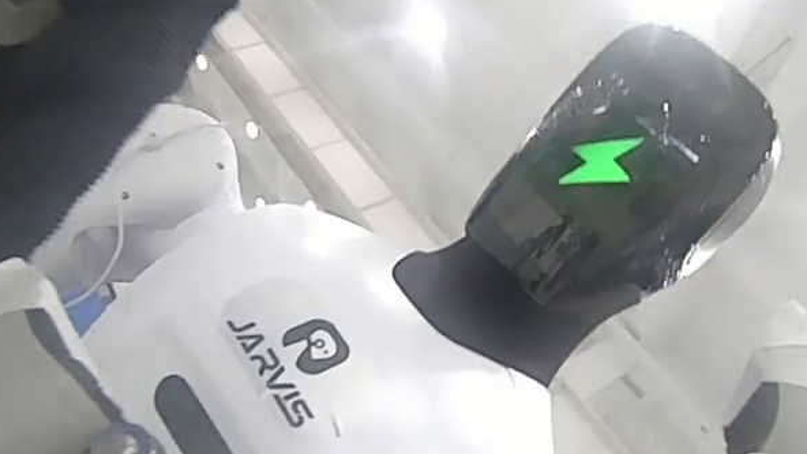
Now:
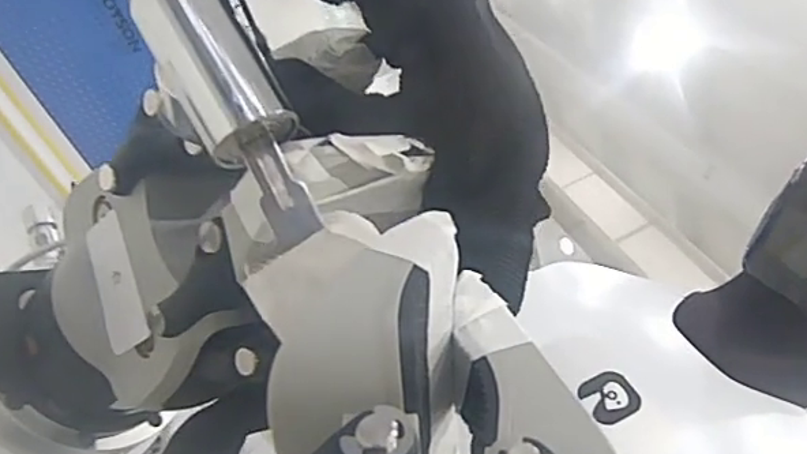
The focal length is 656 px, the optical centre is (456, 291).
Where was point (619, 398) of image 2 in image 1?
[326, 347]
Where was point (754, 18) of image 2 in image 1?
[508, 18]
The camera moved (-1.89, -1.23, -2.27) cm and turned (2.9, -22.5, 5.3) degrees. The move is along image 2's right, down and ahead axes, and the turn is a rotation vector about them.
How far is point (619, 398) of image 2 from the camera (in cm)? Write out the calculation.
Match in image 1: (326, 347)
Lens distortion: small
Without the rotation = (326, 347) rotated by (-2.9, 22.5, -5.3) degrees = (594, 381)
Disparity in x = 594 - 619 = -25 px
Pixels from centre = 594 - 456 = 138 px
Depth = (focal length * move right - pixels from centre * move ahead) / disparity = (656 * (-1.89) - 138 * (-2.27)) / (-25) = (-1239.84 - (-313.26)) / (-25) = -926.58 / (-25) = 37.1 cm
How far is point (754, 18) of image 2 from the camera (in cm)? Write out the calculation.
Match in image 1: (508, 18)
Lens distortion: small
Without the rotation = (508, 18) rotated by (-2.9, 22.5, -5.3) degrees = (758, 13)
Disparity in y = 13 - 18 = -5 px, too small to triangulate
Depth by eye ≈ 486.4 cm
